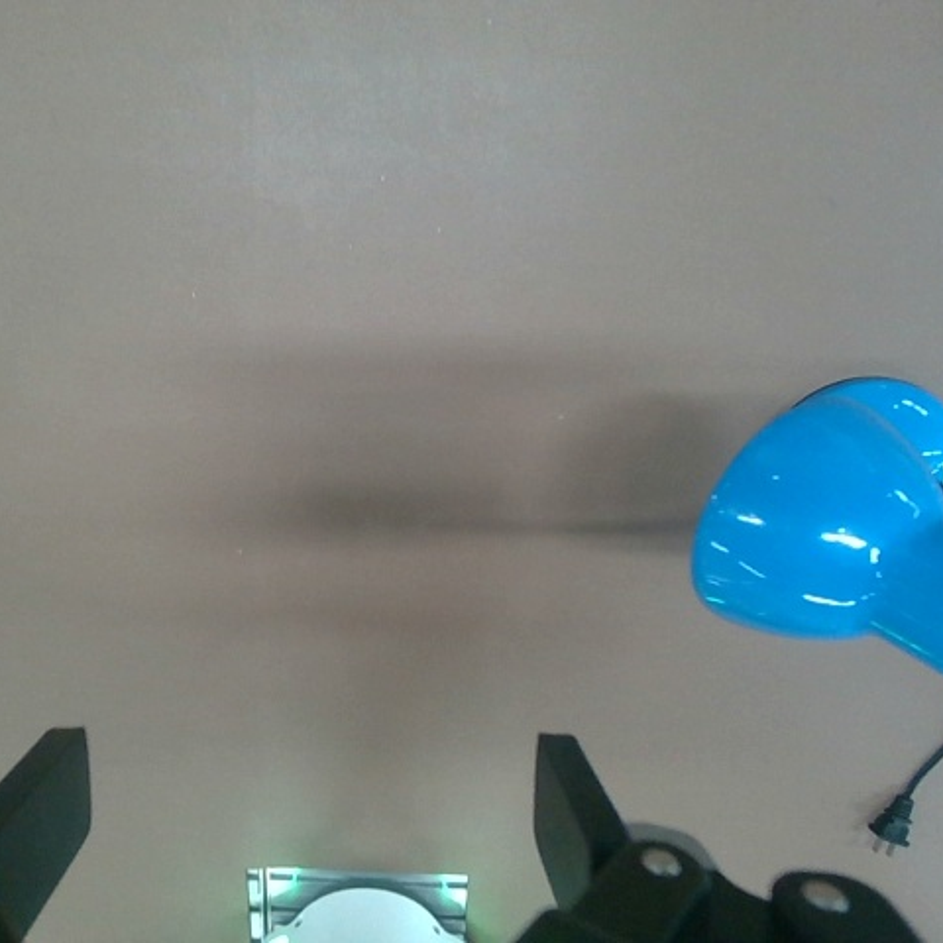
In the wrist camera view, aligning the jaws with the blue desk lamp located at <835, 523> takes a move of twenty centimetres to the right and two centimetres up.
Moving straight along its axis, the tool tip reaches the level of the blue desk lamp located at <835, 523> after fourteen centimetres.
